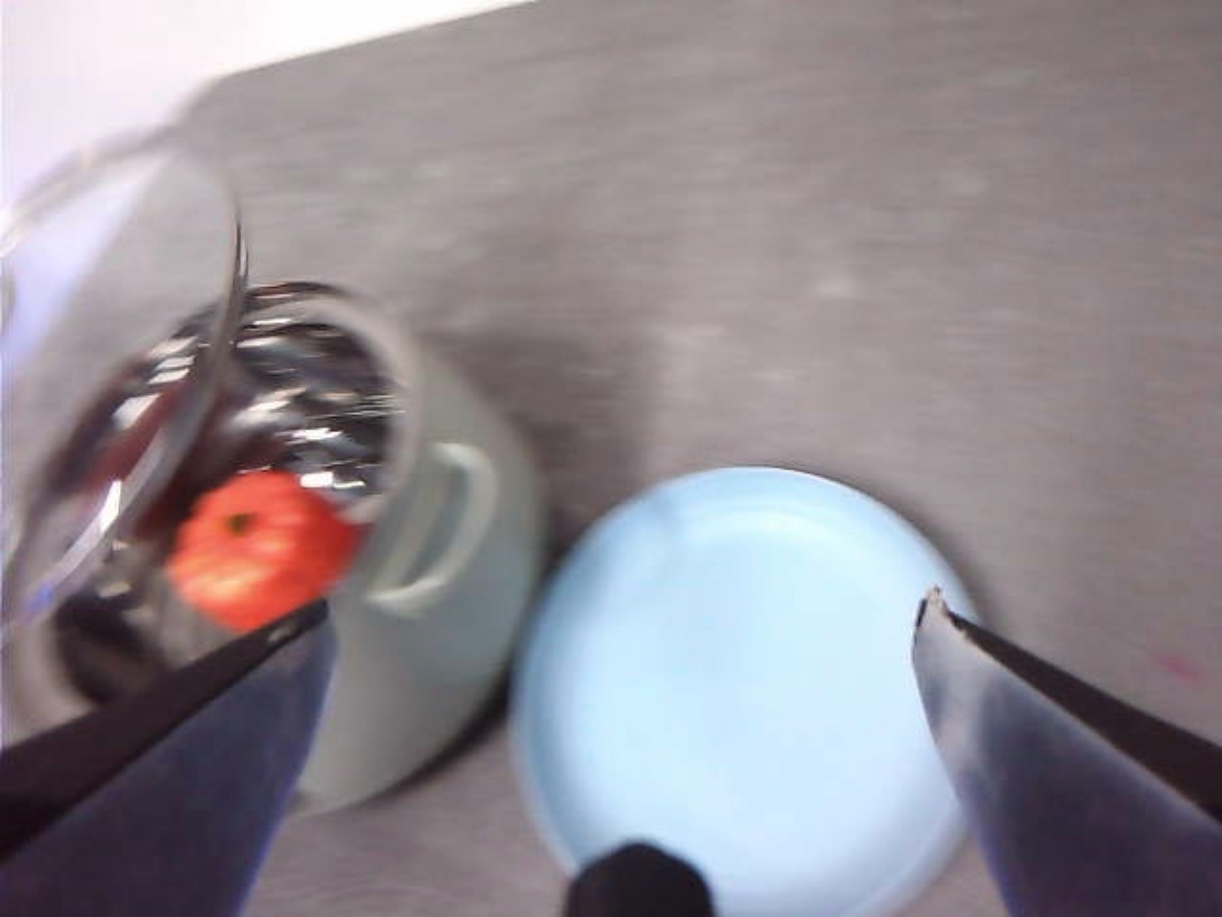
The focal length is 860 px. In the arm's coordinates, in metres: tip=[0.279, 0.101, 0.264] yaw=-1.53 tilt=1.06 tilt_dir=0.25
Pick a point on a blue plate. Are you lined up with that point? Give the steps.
Blue plate: at (718, 702)
Going straight down, the gripper lands at: (858, 911)
Error right in the image ≈ -0.047 m
Error up in the image ≈ 0.084 m
Image right, in the arm's axes = (cos(yaw), sin(yaw)) = (cos(-1.53), sin(-1.53)) = (0.041, -0.999)
Image up, in the arm's axes = (-sin(yaw), cos(yaw)) = (0.999, 0.041)
Move = error right × image right + error up × image up = -0.047 × (0.041, -0.999) + 0.084 × (0.999, 0.041) = (0.082, 0.050) m
New position = tip + move = (0.279, 0.101) + (0.082, 0.050) = (0.361, 0.151) m
Distance to move = √(0.082² + 0.050²) = 0.096 m
Lined up (within 0.02 m)? 0.096 ≥ 0.02, so no
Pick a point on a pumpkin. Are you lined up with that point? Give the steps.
Pumpkin: at (264, 545)
Going straight down, the gripper lands at: (858, 911)
Error right in the image ≈ -0.230 m
Error up in the image ≈ 0.147 m
Image right, in the arm's axes = (cos(yaw), sin(yaw)) = (cos(-1.53), sin(-1.53)) = (0.041, -0.999)
Image up, in the arm's axes = (-sin(yaw), cos(yaw)) = (0.999, 0.041)
Move = error right × image right + error up × image up = -0.230 × (0.041, -0.999) + 0.147 × (0.999, 0.041) = (0.137, 0.236) m
New position = tip + move = (0.279, 0.101) + (0.137, 0.236) = (0.416, 0.337) m
Distance to move = √(0.137² + 0.236²) = 0.273 m
Lined up (within 0.02 m)? 0.273 ≥ 0.02, so no
